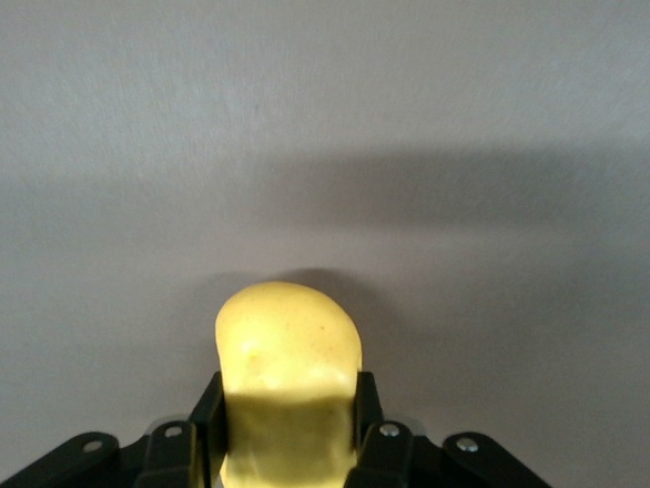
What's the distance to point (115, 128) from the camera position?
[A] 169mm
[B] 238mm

A

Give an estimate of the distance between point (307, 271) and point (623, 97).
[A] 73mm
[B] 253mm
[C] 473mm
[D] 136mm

D

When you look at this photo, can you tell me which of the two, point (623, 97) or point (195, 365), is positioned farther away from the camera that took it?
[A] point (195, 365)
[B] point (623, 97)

A

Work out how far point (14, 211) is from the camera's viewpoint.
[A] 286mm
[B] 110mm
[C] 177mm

C

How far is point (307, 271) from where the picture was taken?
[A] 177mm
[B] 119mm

A

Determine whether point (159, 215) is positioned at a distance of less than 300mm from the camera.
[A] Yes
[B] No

A

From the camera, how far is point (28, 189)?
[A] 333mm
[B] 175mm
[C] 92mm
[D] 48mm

B

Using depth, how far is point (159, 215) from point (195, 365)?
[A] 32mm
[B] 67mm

B

